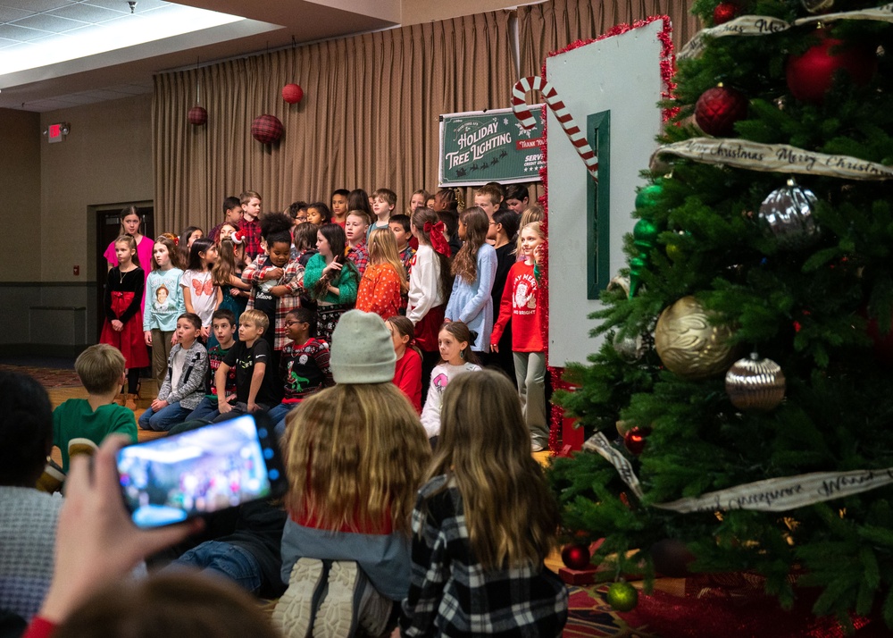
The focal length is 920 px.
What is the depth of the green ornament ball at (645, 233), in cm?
250.8
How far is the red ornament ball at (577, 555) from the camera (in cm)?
253.5
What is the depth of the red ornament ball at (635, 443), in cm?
251.8
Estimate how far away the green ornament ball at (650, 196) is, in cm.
257.0
